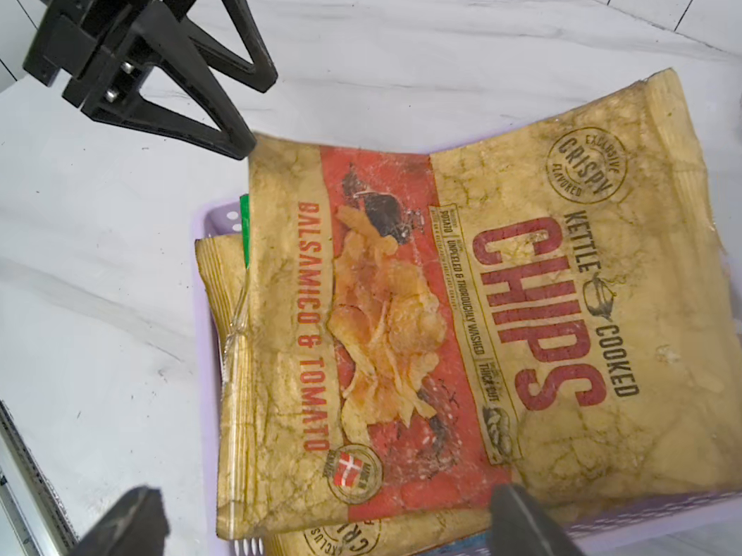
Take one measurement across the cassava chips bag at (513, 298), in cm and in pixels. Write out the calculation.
Physical size ≈ 27.0 cm
Endpoints: (233, 327), (725, 277)
Size in pixels = √((725 − 233)² + (327 − 277)²) = 495 px
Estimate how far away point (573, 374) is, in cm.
27.2
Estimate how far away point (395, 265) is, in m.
0.29
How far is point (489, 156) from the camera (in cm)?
32.9
